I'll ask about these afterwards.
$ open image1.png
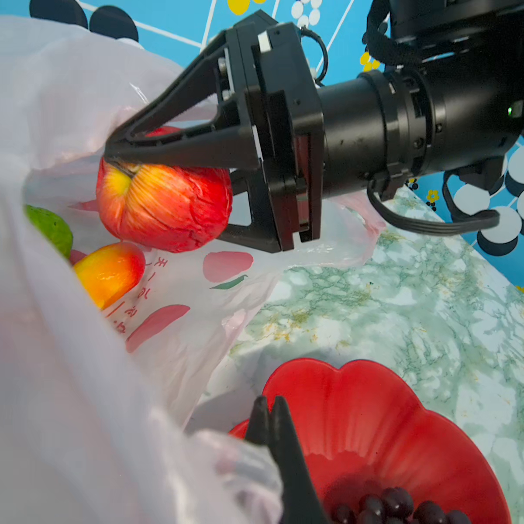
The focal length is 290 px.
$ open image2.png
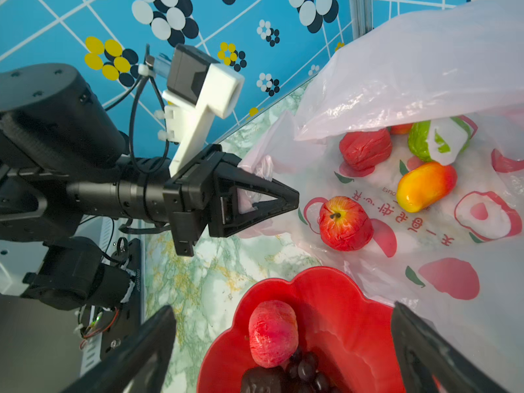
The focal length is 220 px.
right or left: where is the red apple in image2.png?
right
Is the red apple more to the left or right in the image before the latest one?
left
